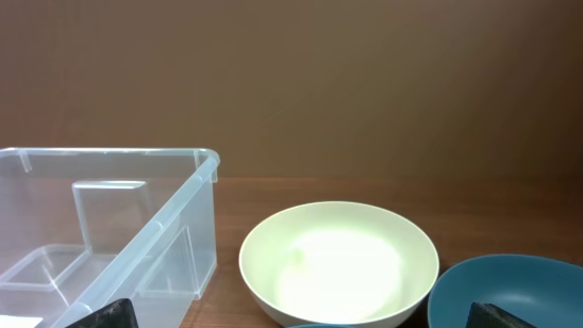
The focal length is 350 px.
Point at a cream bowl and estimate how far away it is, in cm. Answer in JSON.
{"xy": [338, 260], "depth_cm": 41.6}
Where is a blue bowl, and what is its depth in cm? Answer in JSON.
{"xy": [582, 307], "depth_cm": 31.9}
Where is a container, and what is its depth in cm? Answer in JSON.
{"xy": [95, 214], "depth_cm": 41.7}
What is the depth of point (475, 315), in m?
0.093
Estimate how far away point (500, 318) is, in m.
0.081
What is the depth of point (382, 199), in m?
0.551
